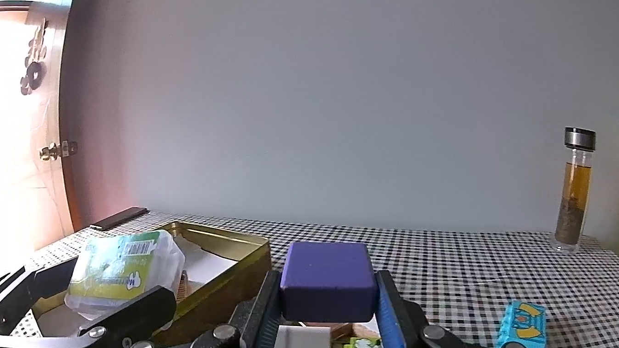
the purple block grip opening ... 1.5 inches
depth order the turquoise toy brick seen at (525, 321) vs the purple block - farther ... The turquoise toy brick
